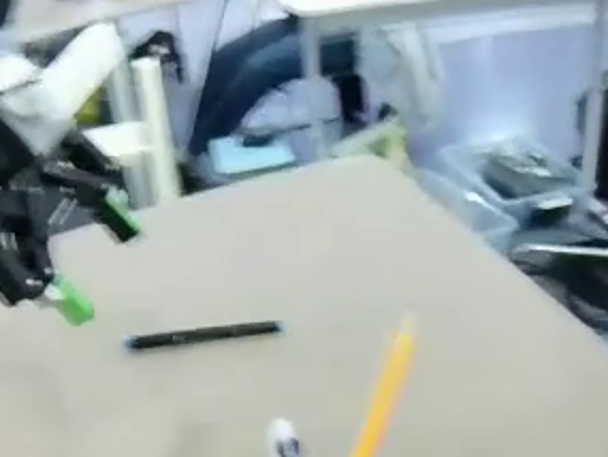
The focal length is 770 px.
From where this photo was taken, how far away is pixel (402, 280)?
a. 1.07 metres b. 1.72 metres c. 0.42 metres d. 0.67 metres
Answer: d
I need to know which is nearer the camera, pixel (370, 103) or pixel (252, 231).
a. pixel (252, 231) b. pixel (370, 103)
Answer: a
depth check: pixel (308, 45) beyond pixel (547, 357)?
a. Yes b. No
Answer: a
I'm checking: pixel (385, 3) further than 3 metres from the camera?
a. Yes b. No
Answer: b
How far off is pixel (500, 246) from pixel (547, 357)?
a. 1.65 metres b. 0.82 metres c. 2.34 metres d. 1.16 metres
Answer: a
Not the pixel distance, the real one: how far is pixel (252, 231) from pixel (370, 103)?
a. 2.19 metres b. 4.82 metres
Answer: a
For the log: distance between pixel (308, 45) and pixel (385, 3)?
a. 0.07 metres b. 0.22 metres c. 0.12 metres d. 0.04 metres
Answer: b
